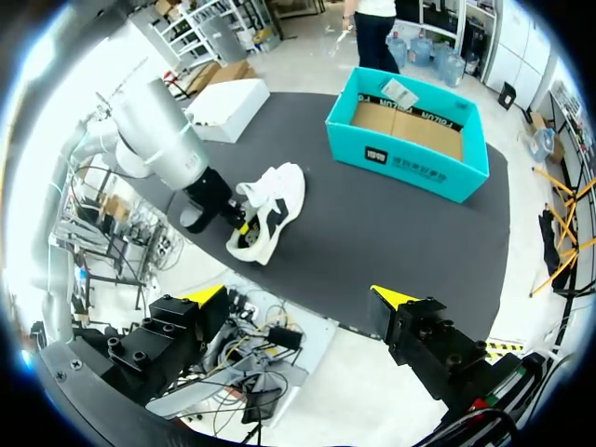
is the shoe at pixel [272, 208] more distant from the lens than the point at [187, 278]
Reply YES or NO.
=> NO
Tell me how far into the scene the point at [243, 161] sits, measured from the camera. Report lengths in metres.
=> 0.646 metres
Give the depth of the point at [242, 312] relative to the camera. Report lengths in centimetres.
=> 108.9 centimetres
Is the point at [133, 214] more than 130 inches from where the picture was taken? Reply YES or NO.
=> NO
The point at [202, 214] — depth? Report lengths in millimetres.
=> 326 millimetres
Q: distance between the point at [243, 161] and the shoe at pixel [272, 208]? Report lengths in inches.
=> 11.3 inches
